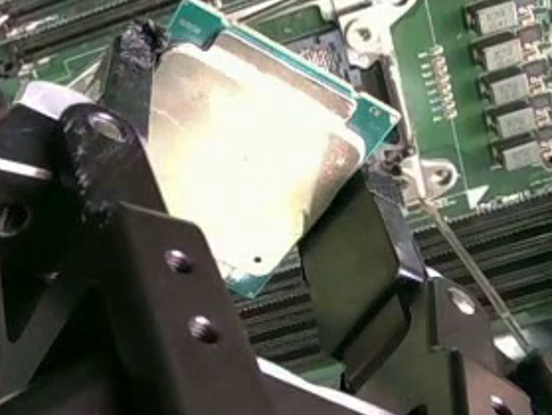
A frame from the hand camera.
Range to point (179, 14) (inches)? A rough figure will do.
approximately 5 in

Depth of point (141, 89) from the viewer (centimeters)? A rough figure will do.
approximately 13 cm

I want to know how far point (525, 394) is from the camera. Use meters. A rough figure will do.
approximately 0.11 m

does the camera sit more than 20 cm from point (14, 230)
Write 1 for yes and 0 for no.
0

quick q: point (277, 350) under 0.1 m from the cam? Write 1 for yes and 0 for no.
0

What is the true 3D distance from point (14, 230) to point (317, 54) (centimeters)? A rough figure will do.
approximately 12 cm

